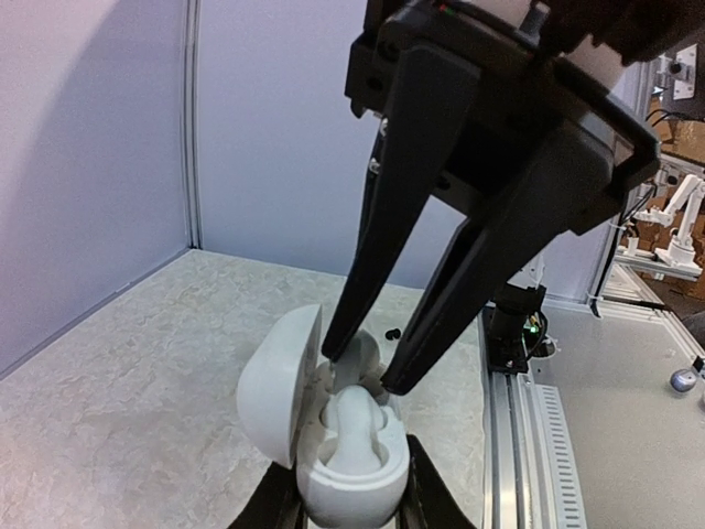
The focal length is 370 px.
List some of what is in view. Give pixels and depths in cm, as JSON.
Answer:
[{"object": "white charging case", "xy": [353, 479], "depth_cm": 6.3}]

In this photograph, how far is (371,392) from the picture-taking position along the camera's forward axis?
95 millimetres

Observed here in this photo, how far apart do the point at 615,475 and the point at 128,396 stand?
66.7cm

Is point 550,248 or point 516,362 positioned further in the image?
point 550,248

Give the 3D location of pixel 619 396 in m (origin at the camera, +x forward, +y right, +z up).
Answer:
(0.481, 0.447, -0.227)

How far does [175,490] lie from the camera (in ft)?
1.063

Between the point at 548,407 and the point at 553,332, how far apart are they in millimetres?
228

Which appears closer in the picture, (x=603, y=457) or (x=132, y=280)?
(x=603, y=457)

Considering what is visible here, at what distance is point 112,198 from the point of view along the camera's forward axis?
0.664 meters

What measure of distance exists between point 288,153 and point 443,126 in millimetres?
796

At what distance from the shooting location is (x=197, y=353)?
0.548 m

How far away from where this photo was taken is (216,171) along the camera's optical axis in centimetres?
89.2

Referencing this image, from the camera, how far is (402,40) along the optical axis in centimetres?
8.3

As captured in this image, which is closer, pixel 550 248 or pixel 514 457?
pixel 514 457

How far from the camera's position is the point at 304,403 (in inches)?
3.40

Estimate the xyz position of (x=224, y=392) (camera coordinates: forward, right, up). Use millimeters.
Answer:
(475, -173, -184)

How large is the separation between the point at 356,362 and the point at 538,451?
0.441 metres

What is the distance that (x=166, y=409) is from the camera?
43.2 cm
